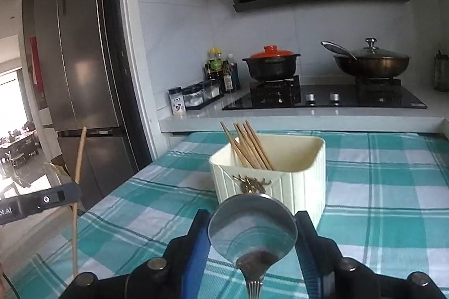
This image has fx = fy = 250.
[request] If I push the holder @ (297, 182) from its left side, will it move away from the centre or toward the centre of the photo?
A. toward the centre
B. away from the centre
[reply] B. away from the centre
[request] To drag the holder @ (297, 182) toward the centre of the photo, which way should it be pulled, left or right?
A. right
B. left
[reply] B. left
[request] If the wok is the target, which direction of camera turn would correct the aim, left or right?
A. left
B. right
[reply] B. right
